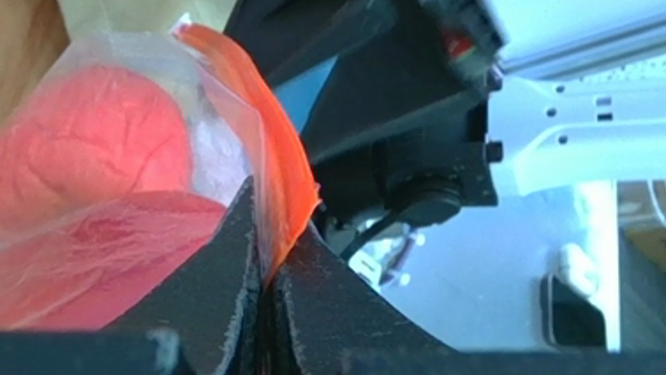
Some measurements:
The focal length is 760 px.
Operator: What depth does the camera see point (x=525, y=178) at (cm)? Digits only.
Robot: 46.7
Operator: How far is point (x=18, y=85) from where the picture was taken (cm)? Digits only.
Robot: 39.2
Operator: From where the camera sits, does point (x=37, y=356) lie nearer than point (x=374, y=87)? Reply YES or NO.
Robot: YES
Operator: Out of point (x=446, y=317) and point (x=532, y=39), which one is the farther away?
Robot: point (x=532, y=39)
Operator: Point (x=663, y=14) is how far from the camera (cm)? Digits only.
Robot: 76.8
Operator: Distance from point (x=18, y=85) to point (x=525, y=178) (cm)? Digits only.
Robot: 29.7
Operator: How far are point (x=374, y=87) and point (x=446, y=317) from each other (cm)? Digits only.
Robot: 38.3
